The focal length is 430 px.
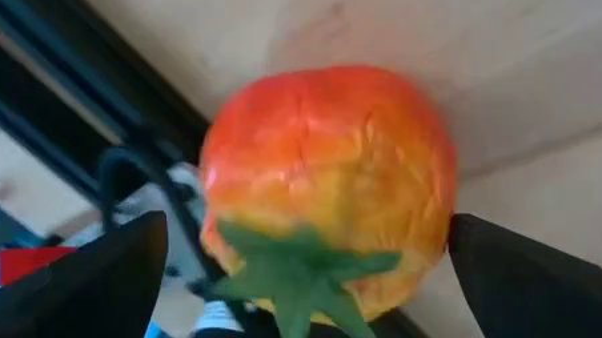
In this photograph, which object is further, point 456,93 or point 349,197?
point 456,93

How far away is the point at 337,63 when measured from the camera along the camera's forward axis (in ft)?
0.440

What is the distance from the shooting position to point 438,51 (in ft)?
0.404

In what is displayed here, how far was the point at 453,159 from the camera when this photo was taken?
11.2cm

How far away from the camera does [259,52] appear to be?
13.9 centimetres

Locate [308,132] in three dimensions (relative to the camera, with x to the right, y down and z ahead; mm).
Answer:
(1, -8, 97)

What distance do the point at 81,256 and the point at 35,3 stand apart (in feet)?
0.334

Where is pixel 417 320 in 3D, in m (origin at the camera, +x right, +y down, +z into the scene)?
(0.056, 0.073, 0.215)

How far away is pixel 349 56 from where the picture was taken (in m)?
0.131

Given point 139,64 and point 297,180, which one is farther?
point 139,64

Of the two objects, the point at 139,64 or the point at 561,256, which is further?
the point at 139,64

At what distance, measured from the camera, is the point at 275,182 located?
0.096 m

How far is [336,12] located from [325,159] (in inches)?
2.06

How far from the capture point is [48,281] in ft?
0.217

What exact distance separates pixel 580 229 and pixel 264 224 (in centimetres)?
11.6

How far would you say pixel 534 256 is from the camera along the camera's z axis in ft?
0.272

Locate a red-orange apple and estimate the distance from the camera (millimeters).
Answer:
(328, 184), 92 millimeters

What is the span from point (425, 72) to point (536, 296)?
70 millimetres
